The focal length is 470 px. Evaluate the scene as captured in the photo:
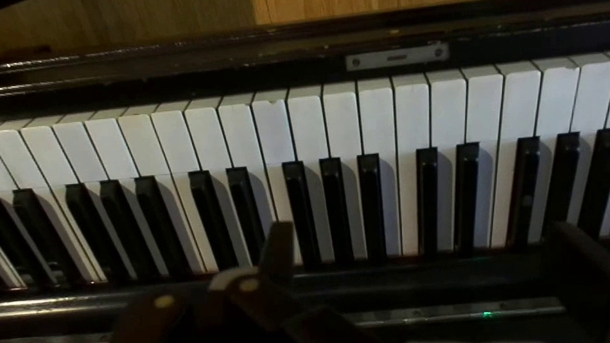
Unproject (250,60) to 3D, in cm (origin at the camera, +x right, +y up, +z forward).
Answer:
(-3.7, 7.6, 32.8)

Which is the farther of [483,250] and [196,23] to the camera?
[196,23]

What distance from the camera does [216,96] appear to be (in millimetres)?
337

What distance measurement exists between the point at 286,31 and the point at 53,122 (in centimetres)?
17.8

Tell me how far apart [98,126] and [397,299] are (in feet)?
0.83

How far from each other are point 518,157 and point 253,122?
0.610ft

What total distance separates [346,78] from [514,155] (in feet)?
0.43

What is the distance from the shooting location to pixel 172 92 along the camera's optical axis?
339 millimetres

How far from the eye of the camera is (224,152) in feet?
1.11

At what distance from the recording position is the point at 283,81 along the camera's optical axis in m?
0.33

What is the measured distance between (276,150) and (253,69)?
5.8 cm

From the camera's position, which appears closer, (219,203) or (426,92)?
(426,92)

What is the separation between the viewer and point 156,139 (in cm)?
33.6

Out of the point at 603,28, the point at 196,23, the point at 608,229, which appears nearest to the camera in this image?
the point at 603,28

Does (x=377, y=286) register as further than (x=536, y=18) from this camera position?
Yes

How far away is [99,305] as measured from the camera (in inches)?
15.54

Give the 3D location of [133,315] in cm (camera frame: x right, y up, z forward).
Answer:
(-3.7, -3.2, 10.4)

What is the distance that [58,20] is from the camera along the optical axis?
3.588 feet

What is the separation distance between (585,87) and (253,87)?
0.22 metres

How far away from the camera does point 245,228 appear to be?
36.7cm

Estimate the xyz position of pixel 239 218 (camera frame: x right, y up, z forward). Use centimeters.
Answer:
(-5.0, -3.6, 36.0)

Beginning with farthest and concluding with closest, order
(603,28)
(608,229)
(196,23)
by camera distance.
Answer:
(196,23), (608,229), (603,28)

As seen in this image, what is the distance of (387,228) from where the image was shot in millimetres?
365
